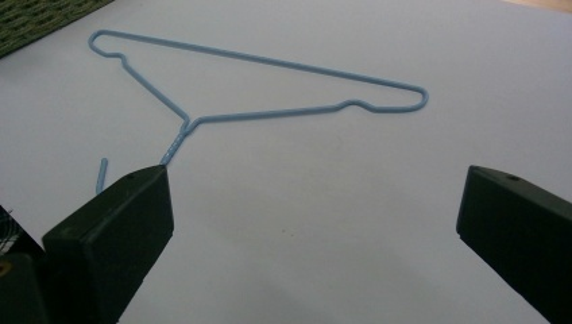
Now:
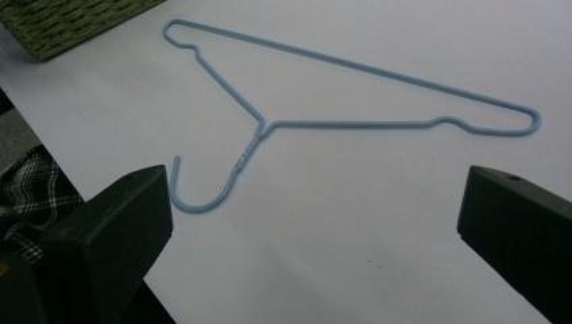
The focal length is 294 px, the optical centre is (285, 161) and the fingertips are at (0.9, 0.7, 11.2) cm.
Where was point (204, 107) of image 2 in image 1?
[131, 111]
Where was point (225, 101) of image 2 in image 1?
[152, 104]
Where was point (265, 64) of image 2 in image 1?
[190, 66]
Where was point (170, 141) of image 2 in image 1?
[97, 145]
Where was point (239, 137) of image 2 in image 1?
[165, 135]
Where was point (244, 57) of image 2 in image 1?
[170, 61]
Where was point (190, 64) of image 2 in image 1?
[118, 71]
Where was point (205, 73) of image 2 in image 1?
[132, 79]
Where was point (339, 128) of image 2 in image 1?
[258, 119]
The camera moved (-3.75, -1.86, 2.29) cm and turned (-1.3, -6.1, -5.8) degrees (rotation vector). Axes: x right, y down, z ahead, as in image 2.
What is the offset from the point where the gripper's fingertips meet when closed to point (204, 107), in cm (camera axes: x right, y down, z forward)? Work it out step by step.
Same point in image 1: (131, 111)
Lens distortion: small
With the camera's turn undone = (131, 111) rotated by (1.3, 6.1, 5.8) degrees = (174, 93)
Shift in x = 174 − 204 = -30 px
Pixels from centre = 174 − 285 = -111 px
Depth = (focal length × move right − pixels from centre × move ahead) ÷ shift = (294 × (-3.75) − (-111) × 2.29) ÷ (-30) = (-1102.5 − (-254.19)) ÷ (-30) = -848.31 ÷ (-30) = 28.3 cm
Right of the camera = (x − centre x) × depth ÷ focal length = (204 − 285) × 28.3 ÷ 294 = -7.8 cm
Down from the camera = (y − centre y) × depth ÷ focal length = (107 − 161) × 28.3 ÷ 294 = -5.2 cm
From the fingertips = (right, down, depth) − fingertips = (-7.8, -5.2, 28.3) − (0.9, 0.7, 11.2) = (-8.7, -5.9, 17.1) cm
Between the fingers? no
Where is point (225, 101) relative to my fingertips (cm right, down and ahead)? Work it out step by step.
Same point in image 1: (152, 104)
Lens distortion: small
With the camera's turn undone = (152, 104) rotated by (1.3, 6.1, 5.8) degrees = (194, 88)
Shift in x = 194 − 225 = -31 px
Pixels from centre = 194 − 285 = -91 px
Depth = (focal length × move right − pixels from centre × move ahead) ÷ shift = (294 × (-3.75) − (-91) × 2.29) ÷ (-31) = (-1102.5 − (-208.39)) ÷ (-31) = -894.11 ÷ (-31) = 28.8 cm
Right of the camera = (x − centre x) × depth ÷ focal length = (225 − 285) × 28.8 ÷ 294 = -5.9 cm
Down from the camera = (y − centre y) × depth ÷ focal length = (101 − 161) × 28.8 ÷ 294 = -5.9 cm
From the fingertips = (right, down, depth) − fingertips = (-5.9, -5.9, 28.8) − (0.9, 0.7, 11.2) = (-6.8, -6.6, 17.6) cm
Between the fingers? no
